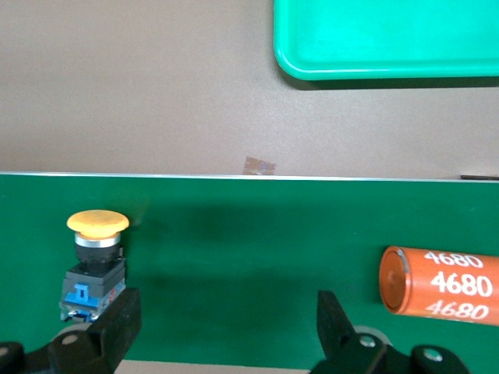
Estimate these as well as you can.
If the dark-green conveyor belt near [234, 257] were knocked directly away from the orange cylinder near [440, 282], would it slide toward the right or left edge of the picture?
(A) right (B) left
B

Gust hitting the orange cylinder near [440, 282] on its outward-facing side: would it move right or left in the photo?
(A) right (B) left
B

